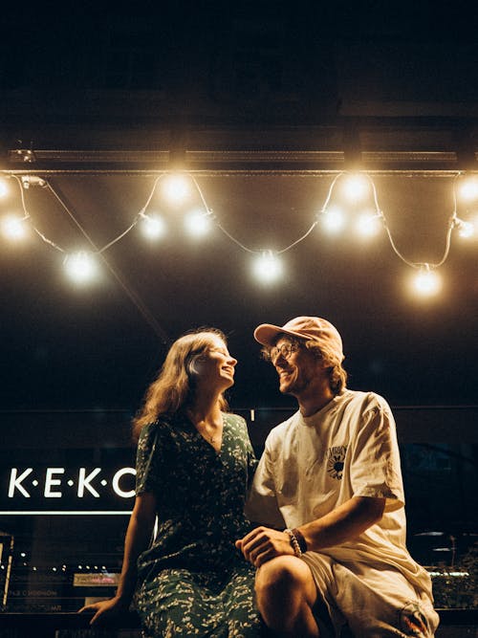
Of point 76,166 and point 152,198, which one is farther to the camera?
point 152,198

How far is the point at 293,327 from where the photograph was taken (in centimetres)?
267

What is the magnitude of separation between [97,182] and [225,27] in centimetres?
309

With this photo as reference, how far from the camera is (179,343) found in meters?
2.95

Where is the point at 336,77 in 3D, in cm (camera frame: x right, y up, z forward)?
(91, 226, 520)

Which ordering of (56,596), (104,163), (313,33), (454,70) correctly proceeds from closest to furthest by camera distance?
1. (104,163)
2. (454,70)
3. (313,33)
4. (56,596)

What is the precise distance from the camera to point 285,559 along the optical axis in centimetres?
173

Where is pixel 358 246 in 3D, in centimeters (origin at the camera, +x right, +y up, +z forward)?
(100, 60, 462)

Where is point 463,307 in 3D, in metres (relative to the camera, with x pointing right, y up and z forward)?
(2.31, 0.12, 5.74)

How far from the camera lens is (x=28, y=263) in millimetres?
4875

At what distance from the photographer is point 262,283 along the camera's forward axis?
18.0ft

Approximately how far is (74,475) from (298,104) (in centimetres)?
549

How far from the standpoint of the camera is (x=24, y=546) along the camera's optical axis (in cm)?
848

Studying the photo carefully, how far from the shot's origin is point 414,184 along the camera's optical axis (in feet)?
12.2

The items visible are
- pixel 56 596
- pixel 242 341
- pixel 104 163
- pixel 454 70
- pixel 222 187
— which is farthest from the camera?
pixel 56 596

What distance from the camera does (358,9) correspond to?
5434 mm

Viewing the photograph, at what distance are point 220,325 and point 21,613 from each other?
4224mm

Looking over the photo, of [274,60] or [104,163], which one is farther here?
[274,60]

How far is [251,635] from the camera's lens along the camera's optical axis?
1772 mm

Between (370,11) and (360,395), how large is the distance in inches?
183

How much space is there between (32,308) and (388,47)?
434cm

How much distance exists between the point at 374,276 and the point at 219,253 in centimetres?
148

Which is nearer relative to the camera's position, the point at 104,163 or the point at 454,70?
the point at 104,163
